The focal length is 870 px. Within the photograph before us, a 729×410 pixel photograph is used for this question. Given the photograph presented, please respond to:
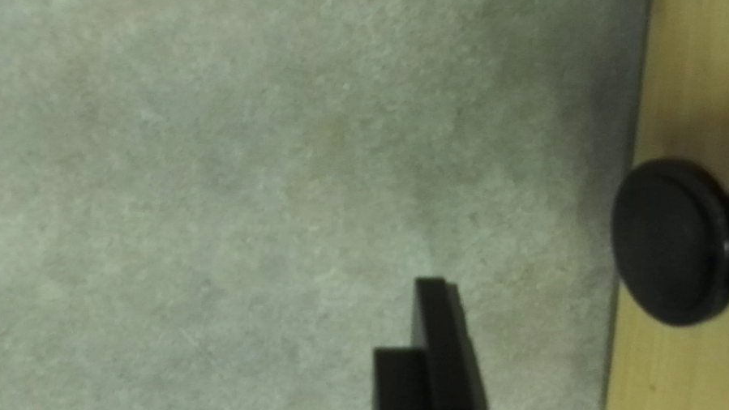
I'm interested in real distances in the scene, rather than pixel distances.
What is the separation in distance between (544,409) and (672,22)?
0.333 feet

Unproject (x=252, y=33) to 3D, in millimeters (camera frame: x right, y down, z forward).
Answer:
(-21, -32, 164)

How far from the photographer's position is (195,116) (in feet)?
0.539

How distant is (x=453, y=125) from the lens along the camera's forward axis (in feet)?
0.615

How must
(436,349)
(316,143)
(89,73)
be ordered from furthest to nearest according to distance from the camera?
(316,143), (89,73), (436,349)

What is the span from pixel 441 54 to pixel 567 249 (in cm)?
6.1

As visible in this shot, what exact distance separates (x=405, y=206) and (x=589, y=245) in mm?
53

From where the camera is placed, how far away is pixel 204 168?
0.168m

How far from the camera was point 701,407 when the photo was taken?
19.2cm

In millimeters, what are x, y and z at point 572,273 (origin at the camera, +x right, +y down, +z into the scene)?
(51, 17, 215)

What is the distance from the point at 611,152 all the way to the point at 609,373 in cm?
6.3

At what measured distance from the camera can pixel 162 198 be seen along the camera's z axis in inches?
6.55

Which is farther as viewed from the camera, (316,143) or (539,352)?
(539,352)

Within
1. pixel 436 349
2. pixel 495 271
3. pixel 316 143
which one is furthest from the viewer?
pixel 495 271

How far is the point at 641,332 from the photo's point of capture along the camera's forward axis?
20.7 centimetres

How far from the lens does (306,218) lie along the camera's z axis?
18.0cm

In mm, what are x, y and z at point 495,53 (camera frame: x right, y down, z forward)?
(27, -32, 186)

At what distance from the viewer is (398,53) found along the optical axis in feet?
0.581

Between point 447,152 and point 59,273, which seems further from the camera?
point 447,152

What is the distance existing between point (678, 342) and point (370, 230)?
7.5cm

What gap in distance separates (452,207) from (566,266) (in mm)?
39

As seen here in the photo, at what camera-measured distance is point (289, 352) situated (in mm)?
189
